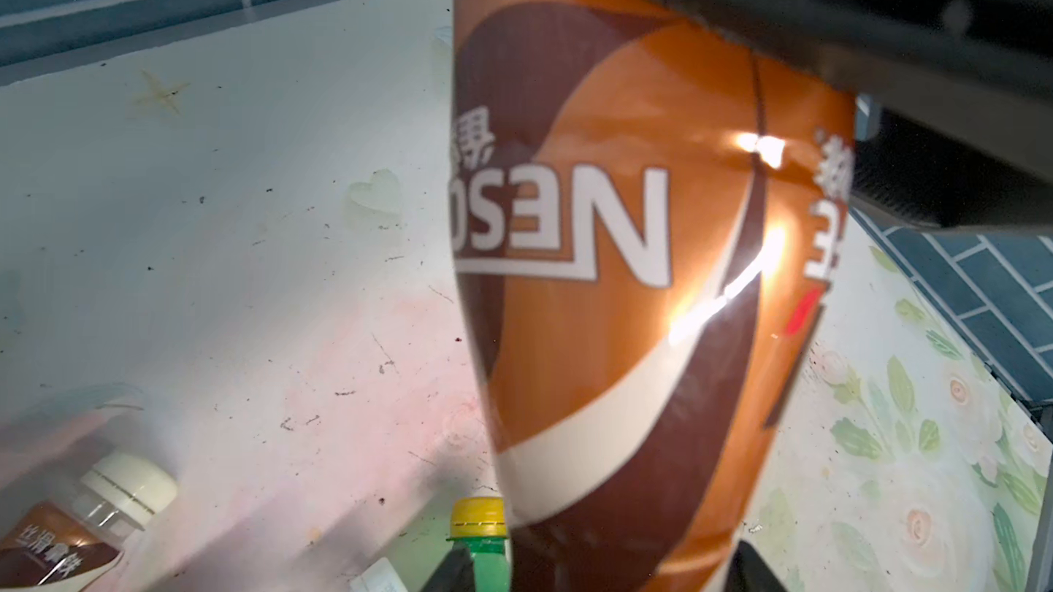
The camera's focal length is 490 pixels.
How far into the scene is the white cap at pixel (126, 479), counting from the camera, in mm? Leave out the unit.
208
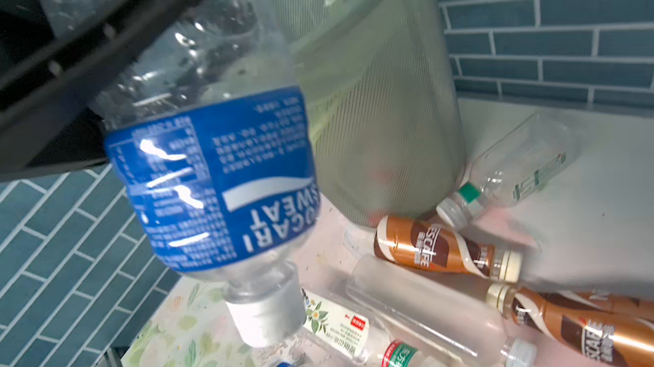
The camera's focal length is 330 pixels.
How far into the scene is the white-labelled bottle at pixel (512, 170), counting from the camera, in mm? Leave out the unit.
388
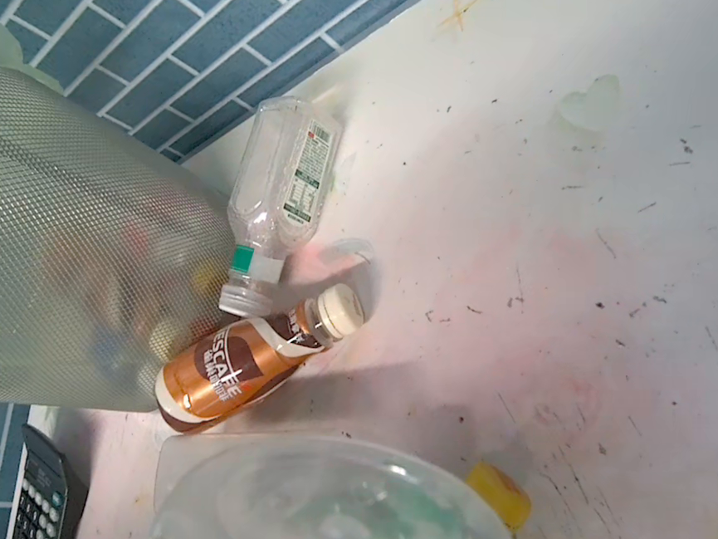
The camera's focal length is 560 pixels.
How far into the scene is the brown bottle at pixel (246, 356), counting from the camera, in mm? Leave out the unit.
390
